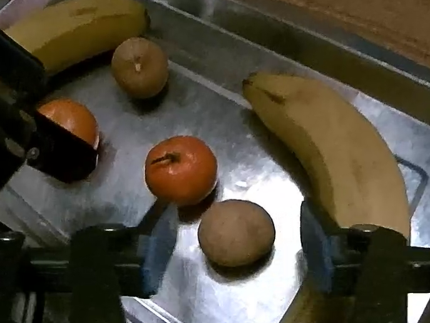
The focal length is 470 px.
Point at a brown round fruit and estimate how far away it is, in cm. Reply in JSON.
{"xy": [236, 232], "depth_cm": 16.6}
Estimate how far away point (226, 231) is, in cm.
16.7
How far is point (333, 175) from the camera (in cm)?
16.8
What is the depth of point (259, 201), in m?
0.196
